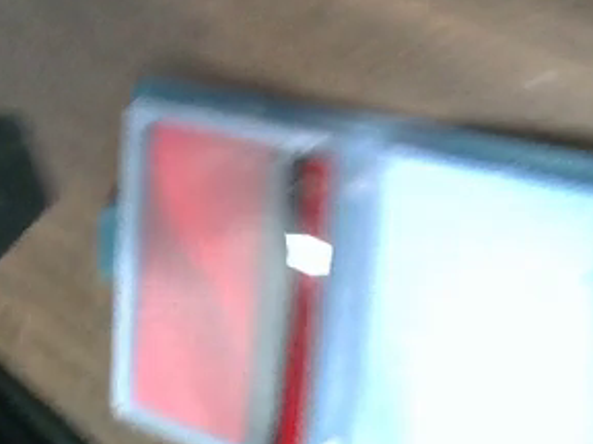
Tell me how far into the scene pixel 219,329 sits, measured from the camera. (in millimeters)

approximately 217 millimeters

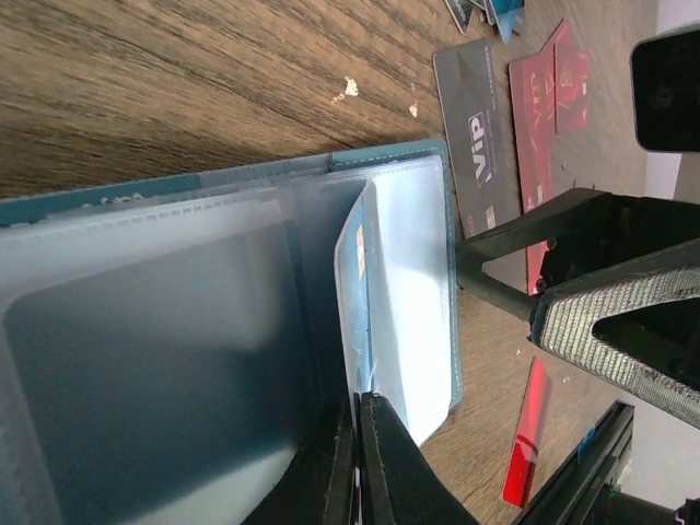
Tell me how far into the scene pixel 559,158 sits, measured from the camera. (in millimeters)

approximately 283 millimeters

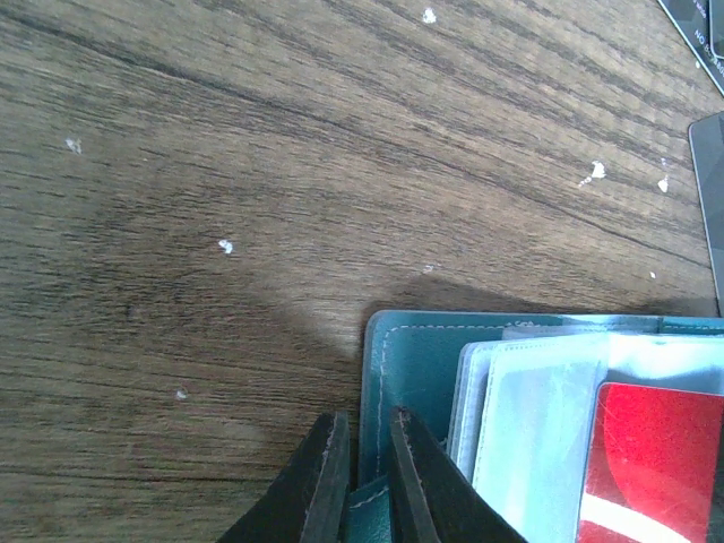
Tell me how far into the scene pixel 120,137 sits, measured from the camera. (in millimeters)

approximately 78 millimeters

